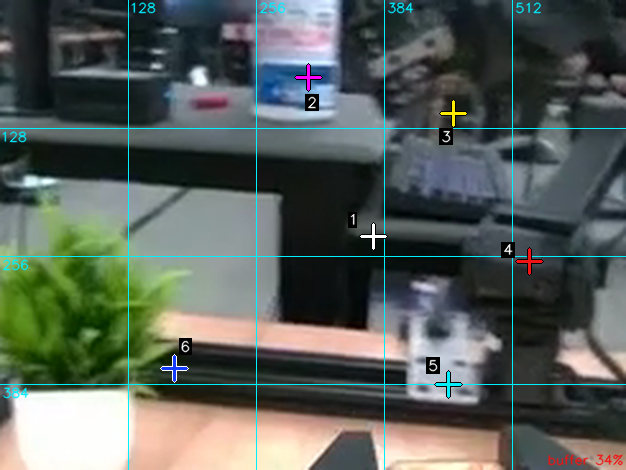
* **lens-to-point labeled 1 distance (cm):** 91
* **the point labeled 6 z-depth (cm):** 63
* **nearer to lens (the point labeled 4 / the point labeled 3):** point labeled 3
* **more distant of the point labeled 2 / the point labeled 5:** point labeled 2
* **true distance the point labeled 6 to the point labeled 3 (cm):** 30
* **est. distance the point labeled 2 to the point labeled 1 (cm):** 25
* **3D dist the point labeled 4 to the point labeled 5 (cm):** 12
